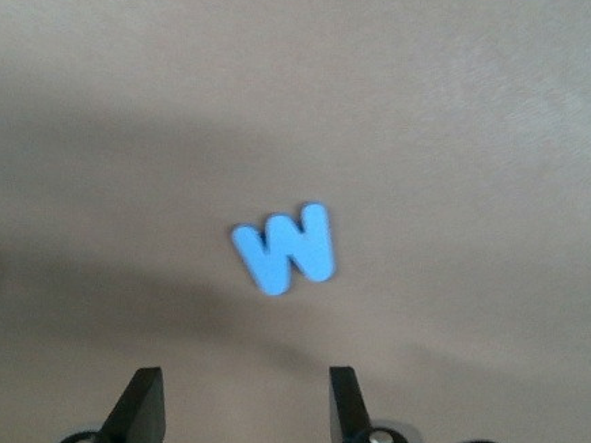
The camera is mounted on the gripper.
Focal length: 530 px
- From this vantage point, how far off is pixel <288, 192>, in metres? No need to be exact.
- 0.22 metres
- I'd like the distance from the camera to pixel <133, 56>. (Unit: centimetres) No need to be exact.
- 21 centimetres
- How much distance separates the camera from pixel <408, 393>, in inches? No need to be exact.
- 9 inches
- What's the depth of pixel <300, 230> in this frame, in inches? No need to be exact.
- 9 inches
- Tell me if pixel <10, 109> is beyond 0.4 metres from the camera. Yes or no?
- no
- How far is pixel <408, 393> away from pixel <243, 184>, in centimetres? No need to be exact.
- 12 centimetres
